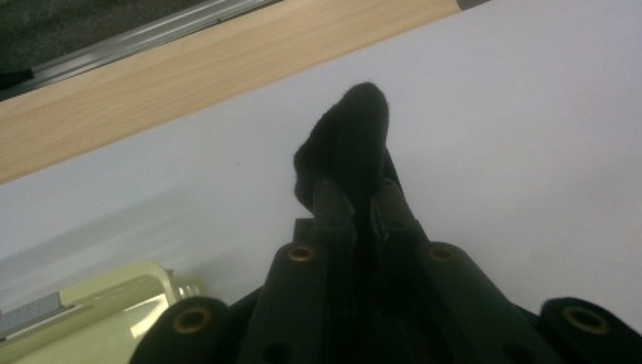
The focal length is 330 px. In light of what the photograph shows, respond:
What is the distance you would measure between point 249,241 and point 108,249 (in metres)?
0.124

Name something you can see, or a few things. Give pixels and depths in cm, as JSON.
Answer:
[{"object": "black cloth", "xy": [344, 149], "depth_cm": 11.5}]

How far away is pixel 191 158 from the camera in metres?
0.308

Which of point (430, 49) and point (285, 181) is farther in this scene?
point (430, 49)

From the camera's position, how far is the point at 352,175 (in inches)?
4.40

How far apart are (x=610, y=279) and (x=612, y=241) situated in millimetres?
34

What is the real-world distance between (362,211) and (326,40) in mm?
303

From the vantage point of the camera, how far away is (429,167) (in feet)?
1.021

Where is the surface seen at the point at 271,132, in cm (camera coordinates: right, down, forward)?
(-4.7, -4.7, 31.5)

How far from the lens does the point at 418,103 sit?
0.325 m

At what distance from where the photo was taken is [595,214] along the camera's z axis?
0.304 metres

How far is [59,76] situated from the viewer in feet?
3.456

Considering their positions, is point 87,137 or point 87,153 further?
point 87,137

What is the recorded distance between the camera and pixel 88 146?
0.331 meters

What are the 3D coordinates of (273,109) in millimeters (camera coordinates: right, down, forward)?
(-47, -70, 320)

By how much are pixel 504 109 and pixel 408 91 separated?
0.098 m

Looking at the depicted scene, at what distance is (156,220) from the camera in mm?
295

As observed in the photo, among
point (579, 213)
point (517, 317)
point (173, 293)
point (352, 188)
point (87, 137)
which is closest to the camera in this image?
point (517, 317)
